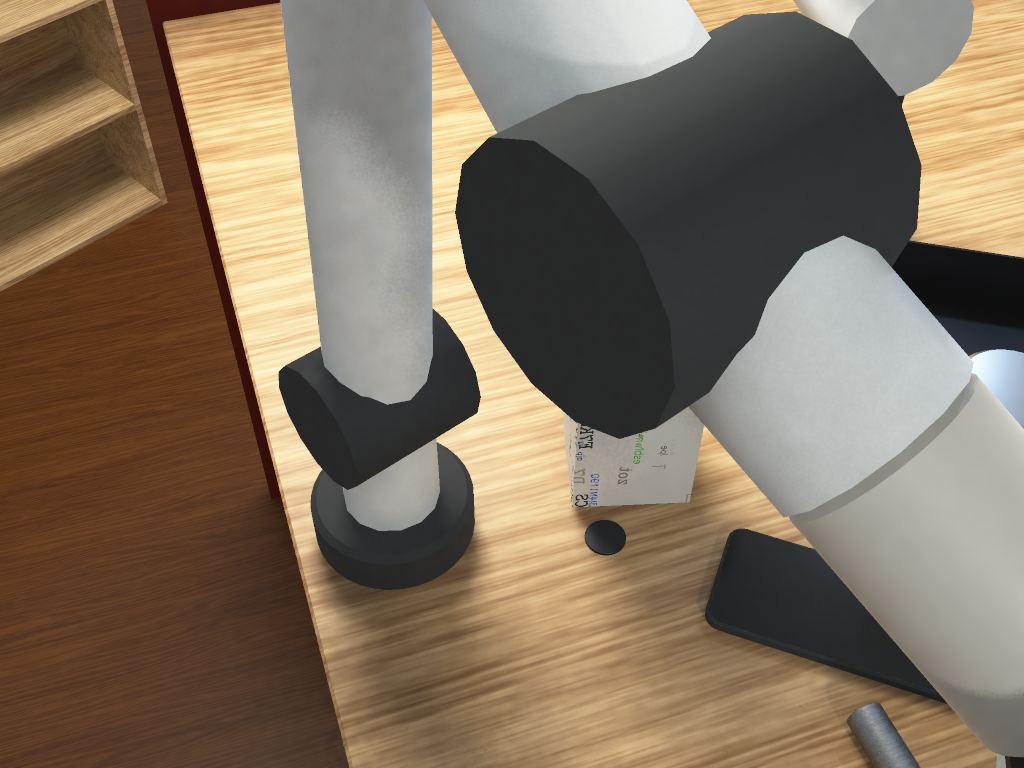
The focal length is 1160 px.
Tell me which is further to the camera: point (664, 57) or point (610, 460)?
point (610, 460)

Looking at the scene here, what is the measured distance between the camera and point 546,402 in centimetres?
80.4

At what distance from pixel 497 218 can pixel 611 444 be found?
438 mm

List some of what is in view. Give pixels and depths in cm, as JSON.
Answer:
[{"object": "coin", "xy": [605, 537], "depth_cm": 72.4}]

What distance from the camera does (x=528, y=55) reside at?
0.276m

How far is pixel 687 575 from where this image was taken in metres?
0.708

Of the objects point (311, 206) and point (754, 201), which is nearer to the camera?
point (754, 201)

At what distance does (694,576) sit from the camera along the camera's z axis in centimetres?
70.7

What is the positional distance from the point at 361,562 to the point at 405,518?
3.6cm

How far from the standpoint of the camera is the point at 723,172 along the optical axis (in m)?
0.244

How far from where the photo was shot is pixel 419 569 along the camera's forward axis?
0.686 metres

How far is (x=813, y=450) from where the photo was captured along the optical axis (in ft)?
0.847

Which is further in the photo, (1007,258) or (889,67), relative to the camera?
(1007,258)

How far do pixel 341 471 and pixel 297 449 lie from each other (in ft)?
0.522

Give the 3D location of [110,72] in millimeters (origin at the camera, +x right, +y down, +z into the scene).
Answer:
(-699, -542, 2016)

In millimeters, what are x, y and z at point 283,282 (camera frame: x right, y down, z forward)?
(-175, -78, 886)

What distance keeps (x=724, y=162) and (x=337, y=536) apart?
0.484 metres

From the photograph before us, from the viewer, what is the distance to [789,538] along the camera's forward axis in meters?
0.727
